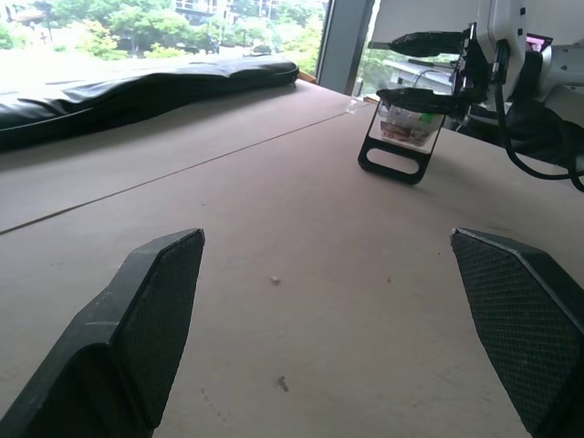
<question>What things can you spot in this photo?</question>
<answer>Gripper fingers, another robot arm, a clear container with a black handle, a black padded item, cables and a window</answer>
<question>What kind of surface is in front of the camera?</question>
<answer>A flat, pale brownish tabletop with a few marks</answer>
<question>What distance is the point located at <407, 128> from the camera at? No need to be exact.</question>
<answer>Roughly 36 cm.</answer>
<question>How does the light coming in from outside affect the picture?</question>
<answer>The area outside the window is bright and partly washed out, while the indoor part is dimmer.</answer>
